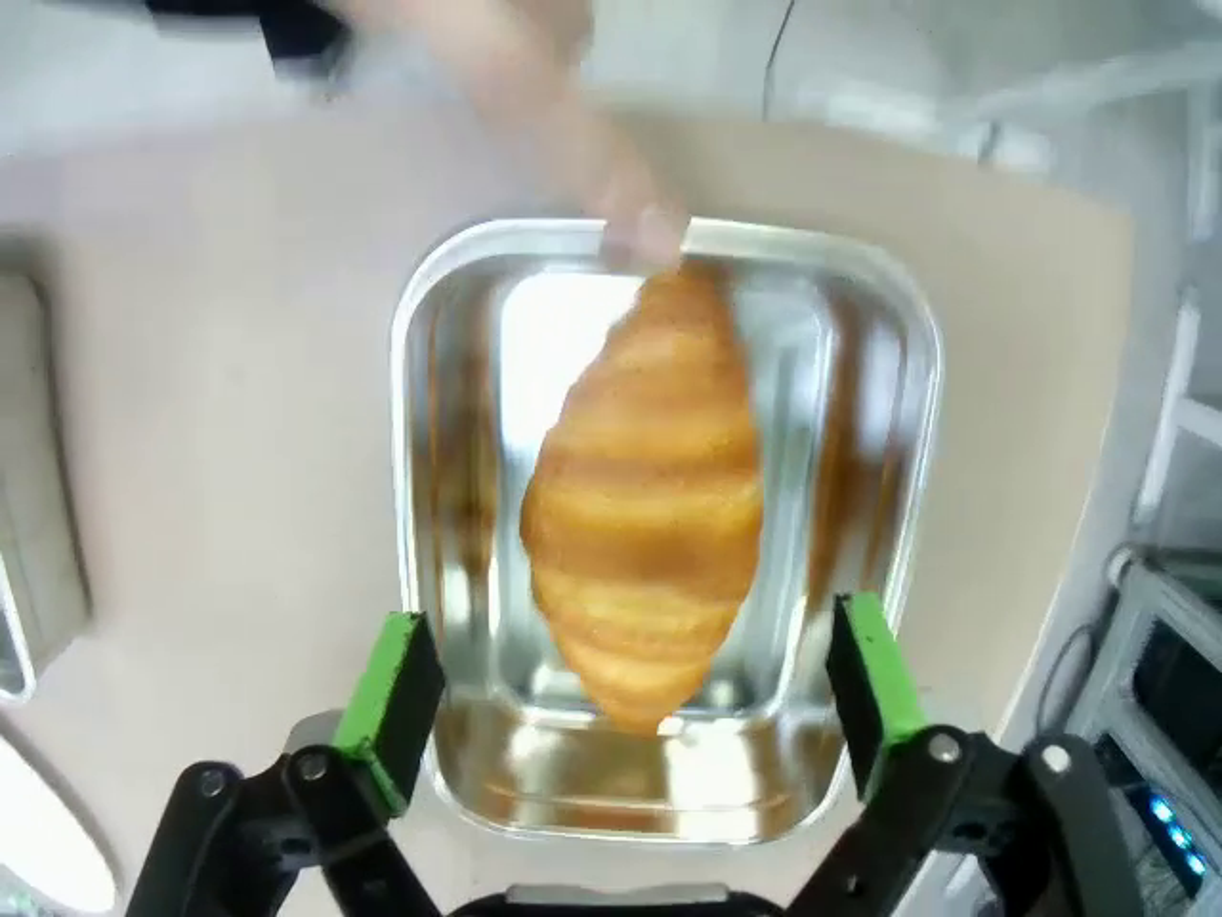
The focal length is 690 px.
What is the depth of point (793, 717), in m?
0.232
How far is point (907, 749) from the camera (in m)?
0.093
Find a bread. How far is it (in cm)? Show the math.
Pixel: (642, 505)
Opposite edges: (524, 498), (760, 498)
Apparent size = 760 − 524 = 236 px
Real size ≈ 6.4 cm
Distance from the camera = focal length × real size / apparent size = 690 × 6.4 / 236 = 18.7 cm
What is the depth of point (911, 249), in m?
0.189
